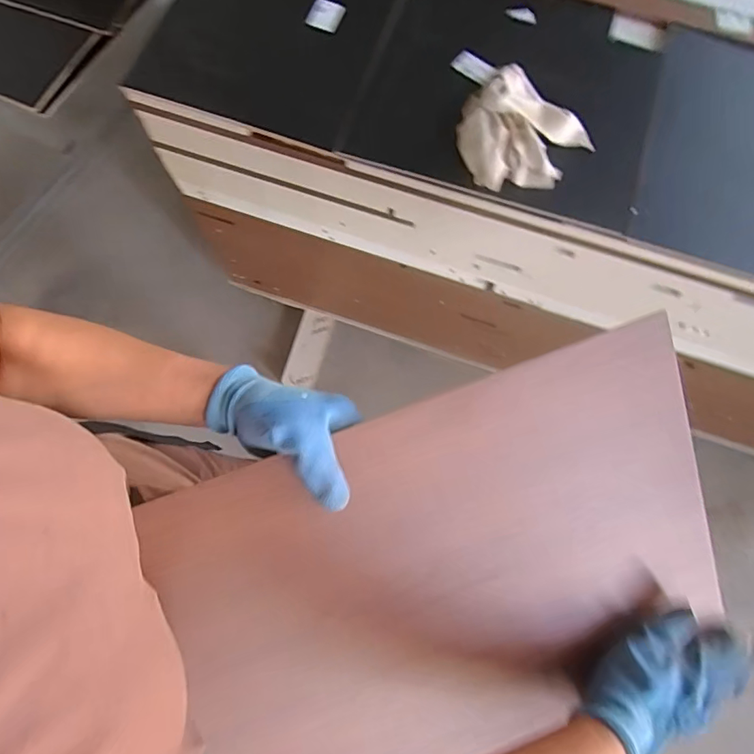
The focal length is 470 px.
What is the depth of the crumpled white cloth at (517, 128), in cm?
72.1
